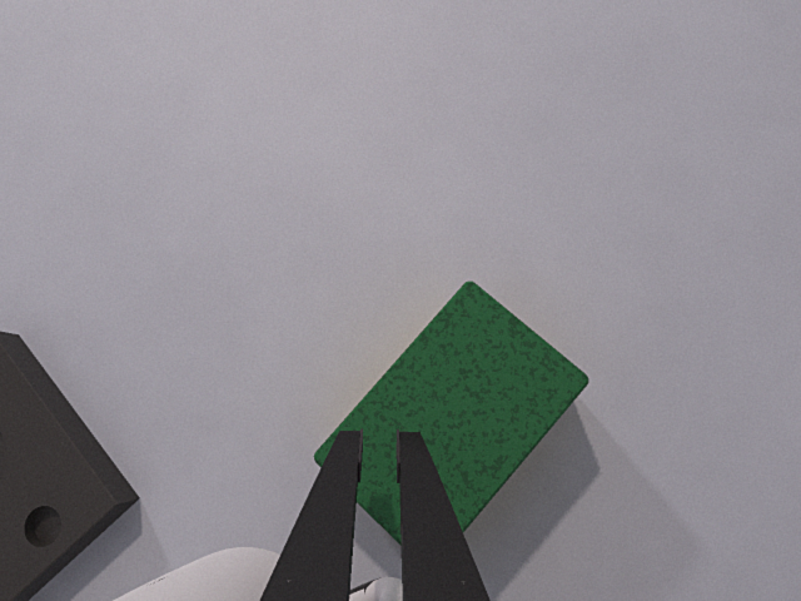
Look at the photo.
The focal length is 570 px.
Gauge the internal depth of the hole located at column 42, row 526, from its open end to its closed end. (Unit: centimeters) About 0.6 cm
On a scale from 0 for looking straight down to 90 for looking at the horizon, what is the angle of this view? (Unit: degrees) About 13 degrees
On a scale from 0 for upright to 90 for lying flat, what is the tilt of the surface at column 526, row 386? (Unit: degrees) About 90 degrees
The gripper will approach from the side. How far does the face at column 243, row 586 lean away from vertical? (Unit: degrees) About 1 degree
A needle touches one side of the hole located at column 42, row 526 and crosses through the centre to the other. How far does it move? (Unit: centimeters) About 1.6 cm
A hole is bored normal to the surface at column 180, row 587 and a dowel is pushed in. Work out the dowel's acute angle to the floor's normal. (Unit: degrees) About 90 degrees
